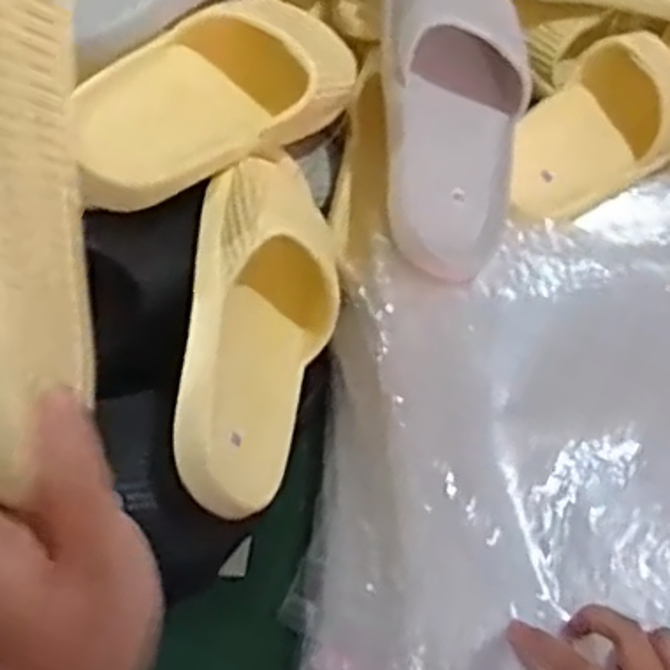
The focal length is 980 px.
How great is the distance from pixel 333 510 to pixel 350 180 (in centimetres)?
23.3

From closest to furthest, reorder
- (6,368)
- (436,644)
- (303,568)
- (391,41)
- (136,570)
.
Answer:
1. (6,368)
2. (136,570)
3. (436,644)
4. (303,568)
5. (391,41)

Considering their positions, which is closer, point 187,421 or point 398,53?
point 187,421

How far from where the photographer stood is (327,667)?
550 mm

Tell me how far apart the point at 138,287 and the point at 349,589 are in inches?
8.46

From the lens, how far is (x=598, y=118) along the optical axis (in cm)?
71.8

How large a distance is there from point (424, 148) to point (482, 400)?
0.165m

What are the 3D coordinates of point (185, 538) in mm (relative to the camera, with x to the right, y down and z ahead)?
(-87, 117, 575)

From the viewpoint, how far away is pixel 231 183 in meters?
0.610

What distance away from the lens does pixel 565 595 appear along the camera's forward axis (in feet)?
1.837

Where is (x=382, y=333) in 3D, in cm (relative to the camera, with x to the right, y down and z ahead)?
(2.9, -0.2, 60.5)

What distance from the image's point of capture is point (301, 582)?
582 mm

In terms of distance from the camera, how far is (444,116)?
633 mm

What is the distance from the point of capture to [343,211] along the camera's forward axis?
0.680 m

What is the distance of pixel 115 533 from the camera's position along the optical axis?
29.2cm

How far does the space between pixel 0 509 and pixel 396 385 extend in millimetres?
342

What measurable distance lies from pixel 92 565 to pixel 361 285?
358mm

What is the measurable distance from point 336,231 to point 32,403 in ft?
1.393

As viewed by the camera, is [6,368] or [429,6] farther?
[429,6]

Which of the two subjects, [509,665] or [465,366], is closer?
[509,665]

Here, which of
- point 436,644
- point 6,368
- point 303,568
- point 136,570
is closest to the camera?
point 6,368

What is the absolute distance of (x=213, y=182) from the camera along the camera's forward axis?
0.614 m

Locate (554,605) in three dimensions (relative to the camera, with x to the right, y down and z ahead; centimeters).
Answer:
(12.3, 15.1, 55.8)
